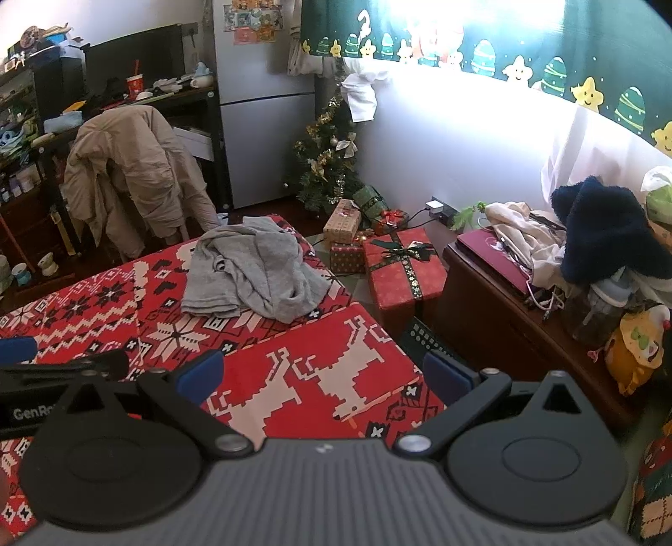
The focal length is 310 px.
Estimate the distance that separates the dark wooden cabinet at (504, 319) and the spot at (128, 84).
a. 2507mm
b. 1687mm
b. 1687mm
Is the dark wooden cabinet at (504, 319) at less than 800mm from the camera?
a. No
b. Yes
b. Yes
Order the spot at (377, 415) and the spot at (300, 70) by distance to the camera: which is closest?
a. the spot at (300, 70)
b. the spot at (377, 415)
b. the spot at (377, 415)
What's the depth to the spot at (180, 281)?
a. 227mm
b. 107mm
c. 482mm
c. 482mm
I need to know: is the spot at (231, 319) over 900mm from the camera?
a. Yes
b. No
b. No
